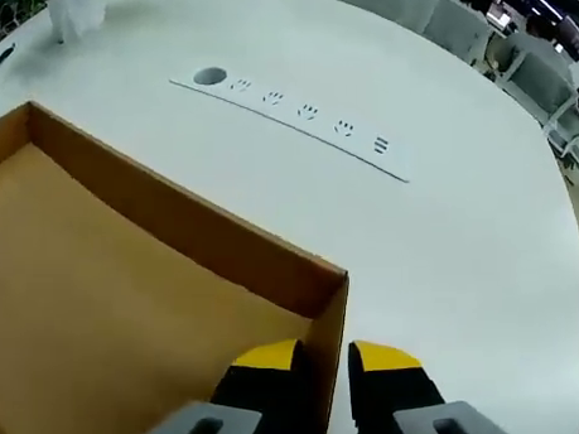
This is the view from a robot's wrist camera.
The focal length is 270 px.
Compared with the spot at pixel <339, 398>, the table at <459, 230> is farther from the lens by eighty-seven millimetres.
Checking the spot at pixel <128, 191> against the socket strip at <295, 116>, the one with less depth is the spot at pixel <128, 191>.
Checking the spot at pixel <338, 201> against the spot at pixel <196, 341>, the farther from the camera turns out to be the spot at pixel <338, 201>.
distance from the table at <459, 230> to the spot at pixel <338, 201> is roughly one hundred thirty-four millimetres
